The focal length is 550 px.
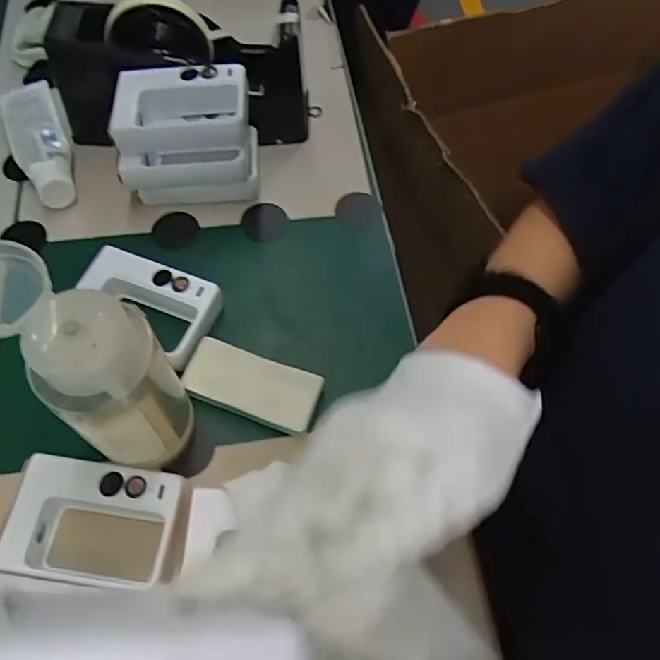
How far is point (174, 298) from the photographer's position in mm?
382

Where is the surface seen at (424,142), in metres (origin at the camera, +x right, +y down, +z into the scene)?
(0.096, -0.193, 0.573)

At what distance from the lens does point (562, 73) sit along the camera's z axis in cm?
86.7

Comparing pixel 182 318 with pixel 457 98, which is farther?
pixel 457 98

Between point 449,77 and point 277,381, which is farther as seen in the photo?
point 449,77

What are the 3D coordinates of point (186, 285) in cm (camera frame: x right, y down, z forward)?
(-10.2, -3.1, 38.5)

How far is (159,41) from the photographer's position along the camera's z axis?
426 millimetres

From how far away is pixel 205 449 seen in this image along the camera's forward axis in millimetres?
358

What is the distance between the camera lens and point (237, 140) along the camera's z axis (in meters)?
0.395

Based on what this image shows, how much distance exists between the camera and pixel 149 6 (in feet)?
1.313

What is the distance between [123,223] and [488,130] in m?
0.726

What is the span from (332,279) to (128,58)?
9.27 inches

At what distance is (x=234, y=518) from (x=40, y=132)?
382 millimetres

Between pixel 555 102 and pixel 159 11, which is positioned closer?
pixel 159 11

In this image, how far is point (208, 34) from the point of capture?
423 mm

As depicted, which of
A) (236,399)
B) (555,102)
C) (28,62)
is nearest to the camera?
(236,399)

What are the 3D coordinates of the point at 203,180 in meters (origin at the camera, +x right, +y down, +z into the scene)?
(-0.098, -0.115, 0.418)

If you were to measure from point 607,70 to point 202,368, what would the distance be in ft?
2.826

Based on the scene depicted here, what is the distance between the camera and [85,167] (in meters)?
0.472

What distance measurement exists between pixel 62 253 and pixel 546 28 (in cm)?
68.9

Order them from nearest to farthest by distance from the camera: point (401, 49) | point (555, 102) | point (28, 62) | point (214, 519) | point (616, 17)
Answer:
point (214, 519), point (28, 62), point (401, 49), point (616, 17), point (555, 102)

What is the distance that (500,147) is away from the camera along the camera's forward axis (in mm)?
992

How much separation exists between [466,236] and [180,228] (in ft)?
0.983
